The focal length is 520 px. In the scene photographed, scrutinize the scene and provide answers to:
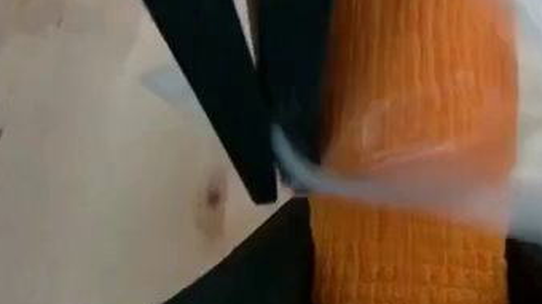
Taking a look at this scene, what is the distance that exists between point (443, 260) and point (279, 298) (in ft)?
0.079

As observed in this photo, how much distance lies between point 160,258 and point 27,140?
0.198ft

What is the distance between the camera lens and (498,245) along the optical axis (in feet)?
0.254

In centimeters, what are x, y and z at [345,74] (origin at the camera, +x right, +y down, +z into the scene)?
(1.2, -1.3, 8.2)

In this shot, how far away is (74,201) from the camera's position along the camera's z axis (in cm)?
17.7

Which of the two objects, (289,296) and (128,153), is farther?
(128,153)

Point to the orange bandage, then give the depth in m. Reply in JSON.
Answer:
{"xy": [418, 70], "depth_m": 0.077}

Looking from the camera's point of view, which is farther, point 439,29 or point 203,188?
point 203,188

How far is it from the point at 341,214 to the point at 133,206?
0.381 feet

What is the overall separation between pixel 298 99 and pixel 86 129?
130mm

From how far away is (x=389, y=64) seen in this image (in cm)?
7.9

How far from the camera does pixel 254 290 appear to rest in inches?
2.58

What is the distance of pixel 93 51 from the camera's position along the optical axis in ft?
0.662

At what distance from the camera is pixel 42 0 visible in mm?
209

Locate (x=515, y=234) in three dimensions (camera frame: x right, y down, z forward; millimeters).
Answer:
(39, 13, 79)

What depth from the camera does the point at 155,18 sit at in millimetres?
68

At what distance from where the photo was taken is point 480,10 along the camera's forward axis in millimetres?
81

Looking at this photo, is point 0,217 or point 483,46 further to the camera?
point 0,217
